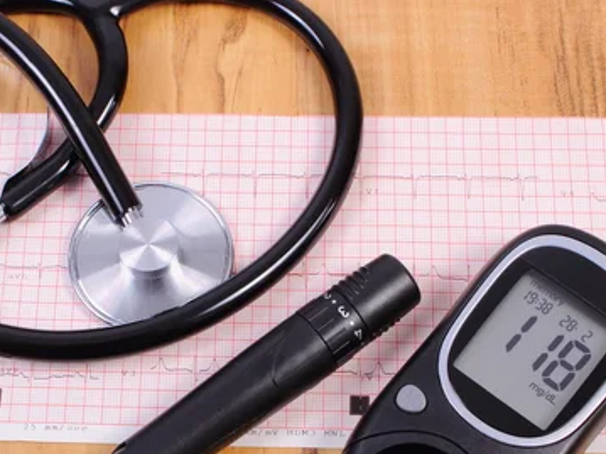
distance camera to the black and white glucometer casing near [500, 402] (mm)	372
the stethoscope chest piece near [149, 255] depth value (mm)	398
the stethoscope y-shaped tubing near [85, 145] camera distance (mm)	379
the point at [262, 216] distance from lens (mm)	413
